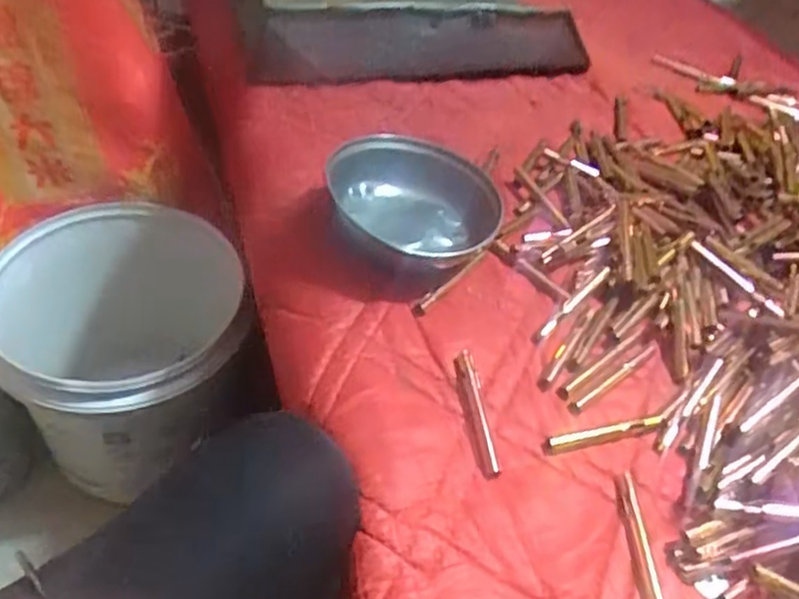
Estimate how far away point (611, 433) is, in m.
0.457
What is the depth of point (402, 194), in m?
0.517
